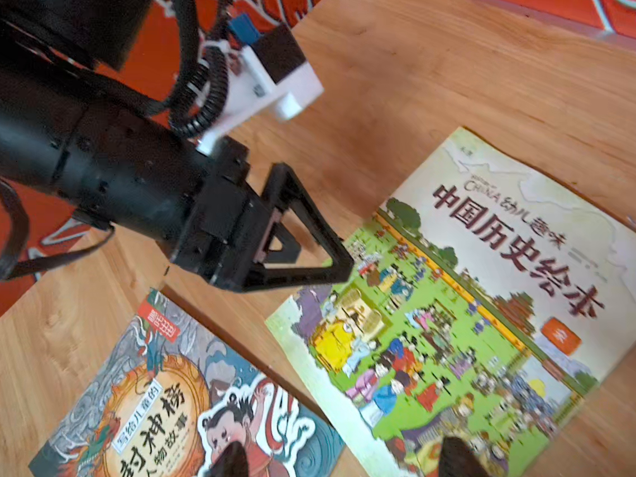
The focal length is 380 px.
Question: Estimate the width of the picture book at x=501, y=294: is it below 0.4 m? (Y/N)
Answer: Y.

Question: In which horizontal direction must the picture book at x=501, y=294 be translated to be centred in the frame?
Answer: Left.

